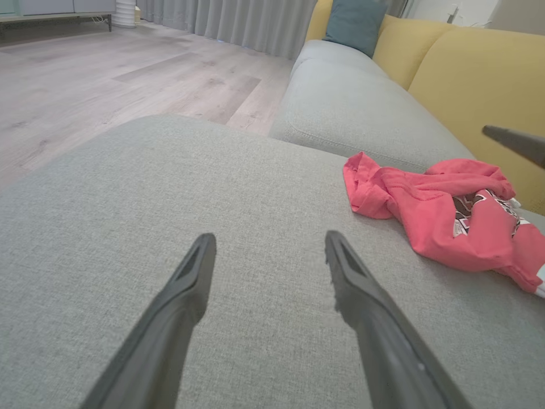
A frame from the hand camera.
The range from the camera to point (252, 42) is 339 centimetres.
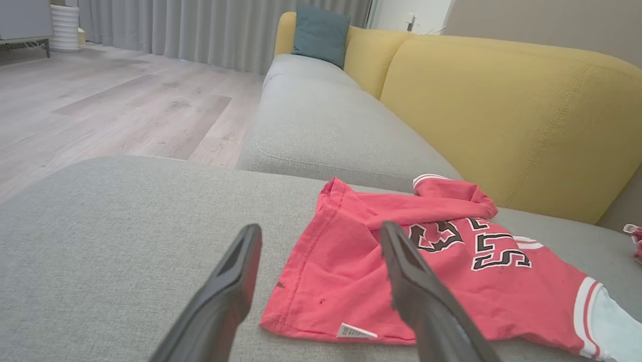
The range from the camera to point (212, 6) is 327 centimetres.
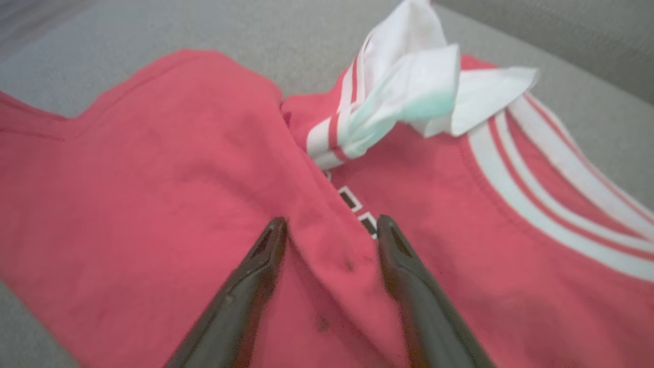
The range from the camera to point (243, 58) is 21 centimetres.
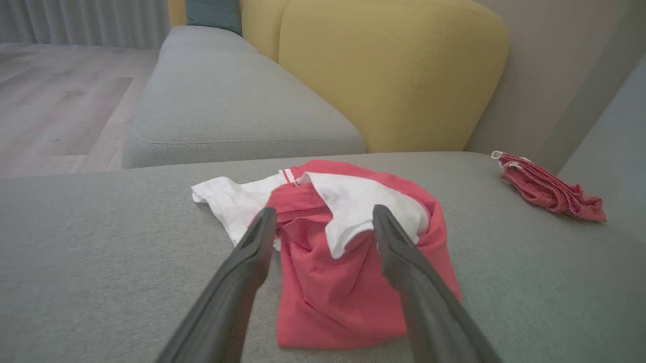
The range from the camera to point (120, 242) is 21 centimetres.
